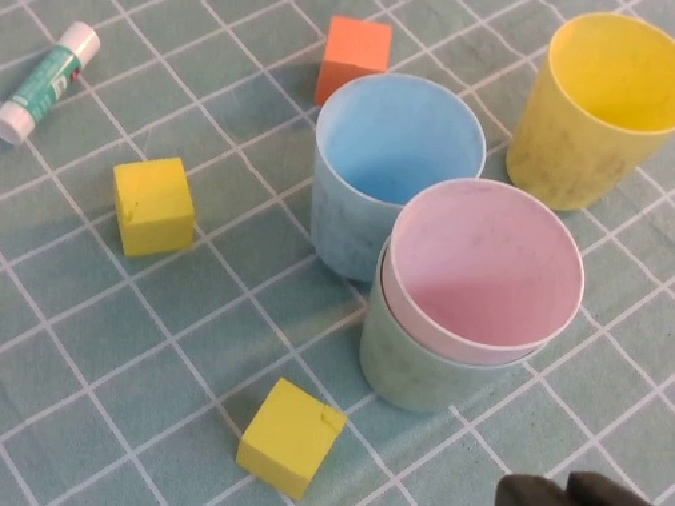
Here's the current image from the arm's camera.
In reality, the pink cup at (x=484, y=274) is 7.6 centimetres wide.
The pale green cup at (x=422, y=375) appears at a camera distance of 34.2 centimetres.
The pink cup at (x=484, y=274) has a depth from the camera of 36.9 centimetres.
